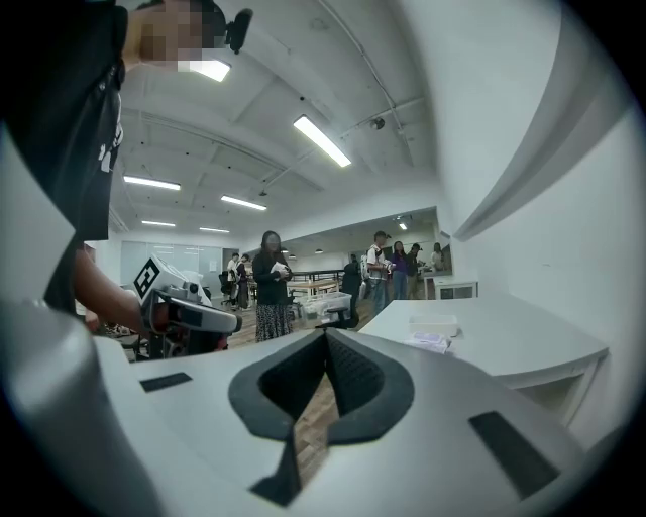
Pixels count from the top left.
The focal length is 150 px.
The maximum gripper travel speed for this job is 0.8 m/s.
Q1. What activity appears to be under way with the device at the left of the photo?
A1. Operating a hand-held gripper

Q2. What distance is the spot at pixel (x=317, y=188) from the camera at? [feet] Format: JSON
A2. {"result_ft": 14}

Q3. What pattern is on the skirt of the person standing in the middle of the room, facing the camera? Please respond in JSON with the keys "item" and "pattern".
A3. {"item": "skirt", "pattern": "dark with small light markings"}

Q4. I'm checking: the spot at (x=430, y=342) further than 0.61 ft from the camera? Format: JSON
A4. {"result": true}

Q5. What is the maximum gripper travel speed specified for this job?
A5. The maximum gripper travel speed is 0.8 m/s.

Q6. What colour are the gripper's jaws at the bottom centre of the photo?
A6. The gripper's jaws are black.

